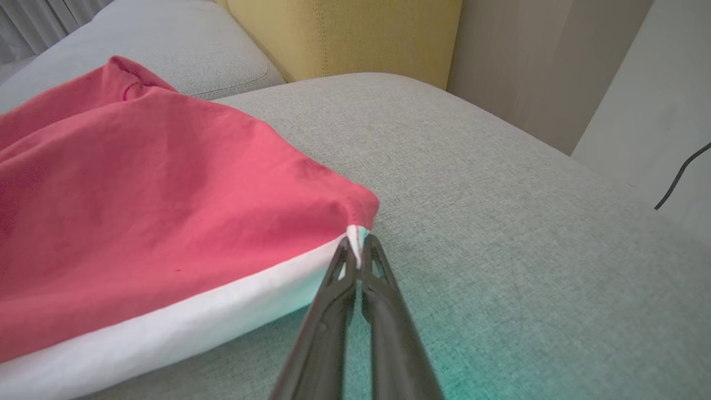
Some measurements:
Operator: Is the spot at (454, 175) nearer the camera than the spot at (434, 55) is? Return a boolean.
Robot: True
Operator: Am I right that the spot at (360, 99) is closer to the camera than the spot at (542, 118), or not? Return a boolean.
Robot: True
Operator: What's the camera depth reading for the spot at (556, 333)? A rough figure will do.
Robot: About 12cm
Operator: dist the spot at (81, 233) to the spot at (360, 99)? A rough figure will do.
Robot: About 25cm
Operator: How far is the spot at (396, 65) from me, looking through this camera? A rough figure will do.
Robot: About 50cm
